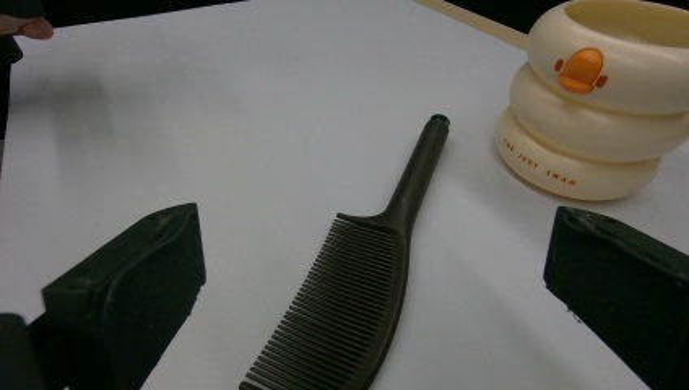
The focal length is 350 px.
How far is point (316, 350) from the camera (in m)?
0.157
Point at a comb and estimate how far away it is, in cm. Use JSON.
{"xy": [358, 299], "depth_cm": 17.2}
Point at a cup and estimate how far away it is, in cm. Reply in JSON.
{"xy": [602, 104], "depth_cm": 18.5}
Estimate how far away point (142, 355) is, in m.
0.063
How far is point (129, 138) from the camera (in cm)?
27.4
